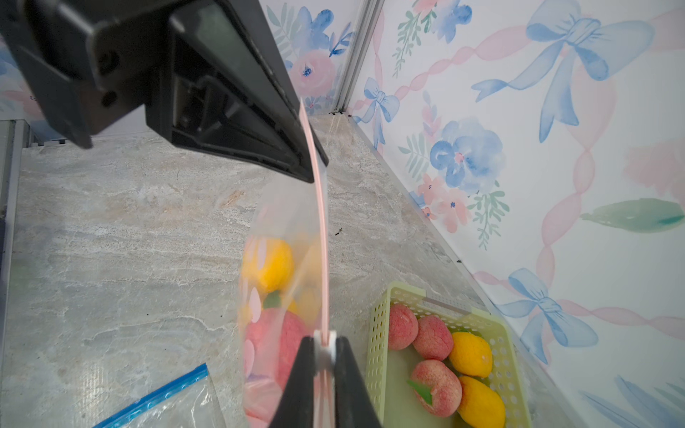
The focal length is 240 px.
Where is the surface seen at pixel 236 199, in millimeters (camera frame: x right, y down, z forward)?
(-180, -28, 477)

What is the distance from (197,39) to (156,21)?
1.2cm

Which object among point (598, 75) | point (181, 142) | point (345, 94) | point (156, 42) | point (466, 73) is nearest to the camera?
point (156, 42)

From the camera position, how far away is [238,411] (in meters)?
0.311

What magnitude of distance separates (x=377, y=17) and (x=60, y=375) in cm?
84.1

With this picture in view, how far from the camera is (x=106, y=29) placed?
6.5 centimetres

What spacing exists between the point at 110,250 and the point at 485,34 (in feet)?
2.343

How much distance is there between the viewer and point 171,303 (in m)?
0.354

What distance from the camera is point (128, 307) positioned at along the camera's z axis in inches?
13.29

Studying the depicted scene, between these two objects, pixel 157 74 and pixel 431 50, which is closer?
pixel 157 74

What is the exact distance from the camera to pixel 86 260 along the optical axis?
0.354 meters

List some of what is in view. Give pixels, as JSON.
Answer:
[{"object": "peach", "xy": [275, 334]}]

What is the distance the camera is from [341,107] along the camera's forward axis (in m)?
0.763

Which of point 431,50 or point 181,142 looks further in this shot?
point 431,50

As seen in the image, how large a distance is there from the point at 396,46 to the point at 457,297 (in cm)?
55.2

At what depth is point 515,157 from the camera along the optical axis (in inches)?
17.15

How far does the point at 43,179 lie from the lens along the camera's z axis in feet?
1.315

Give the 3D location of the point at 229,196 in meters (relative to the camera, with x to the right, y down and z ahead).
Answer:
(-0.194, -0.033, 0.476)
